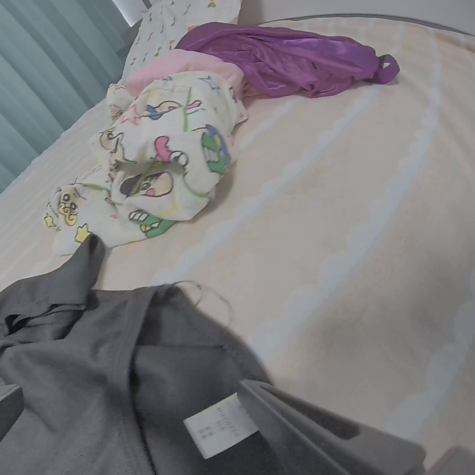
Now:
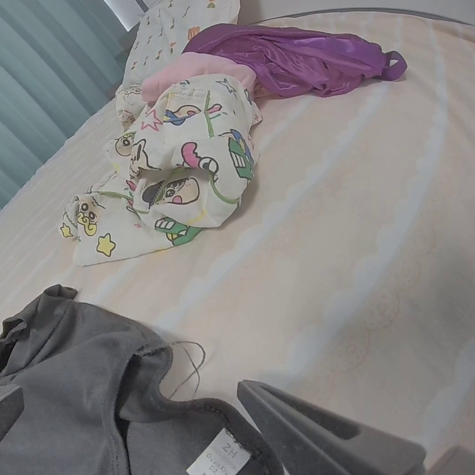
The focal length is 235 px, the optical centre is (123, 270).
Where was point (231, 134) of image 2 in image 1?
[205, 129]
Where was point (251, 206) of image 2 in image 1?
[224, 201]
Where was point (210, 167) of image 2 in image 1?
[180, 160]
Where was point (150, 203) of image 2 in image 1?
[127, 196]
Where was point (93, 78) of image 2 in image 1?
[94, 73]
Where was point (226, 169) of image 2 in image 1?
[196, 163]
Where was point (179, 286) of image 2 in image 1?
[147, 277]
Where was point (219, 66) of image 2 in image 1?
[204, 63]
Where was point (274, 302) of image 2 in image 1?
[235, 295]
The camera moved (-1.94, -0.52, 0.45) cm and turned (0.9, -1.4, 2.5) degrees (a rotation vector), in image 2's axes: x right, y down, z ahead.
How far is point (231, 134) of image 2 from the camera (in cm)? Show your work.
In image 1: (205, 129)
Lens distortion: too large to triangulate
Estimated depth ≈ 15.6 cm
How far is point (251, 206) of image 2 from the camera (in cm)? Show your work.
In image 1: (224, 201)
Lens distortion: too large to triangulate
Estimated depth ≈ 17.2 cm
